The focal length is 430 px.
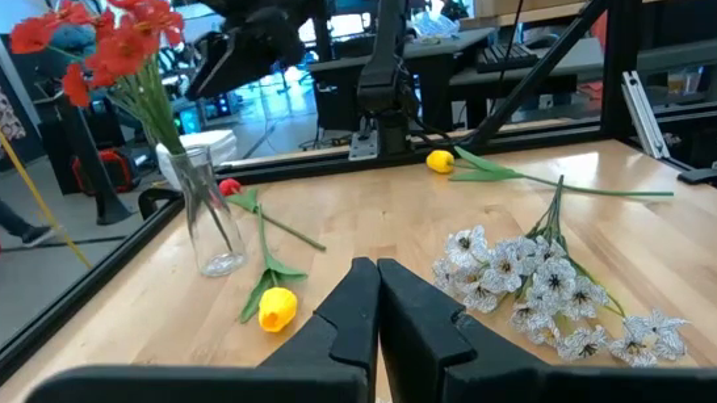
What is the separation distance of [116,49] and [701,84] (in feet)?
10.75

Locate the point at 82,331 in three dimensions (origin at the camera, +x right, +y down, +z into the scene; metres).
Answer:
(-0.281, 0.132, 0.414)

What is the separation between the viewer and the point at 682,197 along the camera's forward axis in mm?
516

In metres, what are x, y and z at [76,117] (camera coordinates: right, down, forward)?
(-2.248, -0.671, 3.290)

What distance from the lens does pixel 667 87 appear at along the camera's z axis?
2.82 metres

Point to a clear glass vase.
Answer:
[213,226]

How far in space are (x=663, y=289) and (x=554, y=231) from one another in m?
0.12

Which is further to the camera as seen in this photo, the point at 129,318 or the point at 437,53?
the point at 437,53

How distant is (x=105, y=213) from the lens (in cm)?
349.7

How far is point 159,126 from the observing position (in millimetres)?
418

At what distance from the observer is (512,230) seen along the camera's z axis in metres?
0.49

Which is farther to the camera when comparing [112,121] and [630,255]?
[112,121]

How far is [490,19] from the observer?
236.5cm

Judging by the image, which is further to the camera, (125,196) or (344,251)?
(125,196)

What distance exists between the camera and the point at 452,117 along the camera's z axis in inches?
49.84

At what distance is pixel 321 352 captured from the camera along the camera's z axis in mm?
62

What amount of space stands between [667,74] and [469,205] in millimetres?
2988

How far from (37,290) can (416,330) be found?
3.31m
